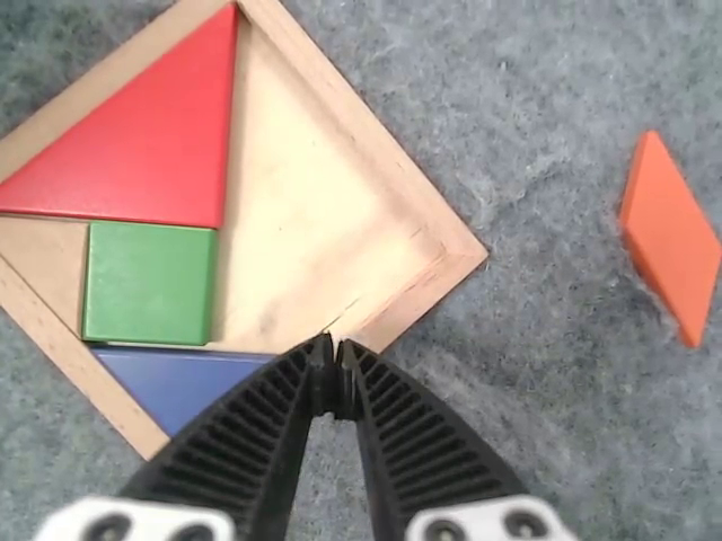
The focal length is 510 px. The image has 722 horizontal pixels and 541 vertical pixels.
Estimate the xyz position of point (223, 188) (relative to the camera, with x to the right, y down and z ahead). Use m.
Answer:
(-0.042, -0.024, 0.162)

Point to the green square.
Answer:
(150, 281)

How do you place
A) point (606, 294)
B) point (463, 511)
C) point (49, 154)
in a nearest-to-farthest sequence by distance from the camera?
point (463, 511) → point (49, 154) → point (606, 294)

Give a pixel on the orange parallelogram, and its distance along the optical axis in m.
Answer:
[669,249], 0.175 m

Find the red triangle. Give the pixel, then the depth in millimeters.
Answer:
(148, 147), 158 millimeters

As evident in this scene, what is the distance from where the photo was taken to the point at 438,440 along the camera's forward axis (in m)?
0.095

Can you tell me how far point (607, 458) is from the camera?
0.586ft

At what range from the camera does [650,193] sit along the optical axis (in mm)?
175

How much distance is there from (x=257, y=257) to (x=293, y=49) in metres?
0.069

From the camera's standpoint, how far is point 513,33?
0.176 m

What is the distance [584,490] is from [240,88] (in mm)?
179

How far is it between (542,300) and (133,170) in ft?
0.458

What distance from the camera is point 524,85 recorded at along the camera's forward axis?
0.580 ft

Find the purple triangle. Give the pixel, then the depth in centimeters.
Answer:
[192, 383], 15.9 centimeters

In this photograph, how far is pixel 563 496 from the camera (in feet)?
0.581

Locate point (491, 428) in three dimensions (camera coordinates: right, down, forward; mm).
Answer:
(46, 56, 176)

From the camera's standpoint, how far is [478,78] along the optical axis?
17.5 centimetres

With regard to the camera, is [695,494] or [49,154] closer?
[49,154]

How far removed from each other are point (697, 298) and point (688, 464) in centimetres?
6.0

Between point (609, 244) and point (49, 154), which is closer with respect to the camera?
point (49, 154)

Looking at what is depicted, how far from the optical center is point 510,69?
17.6 centimetres
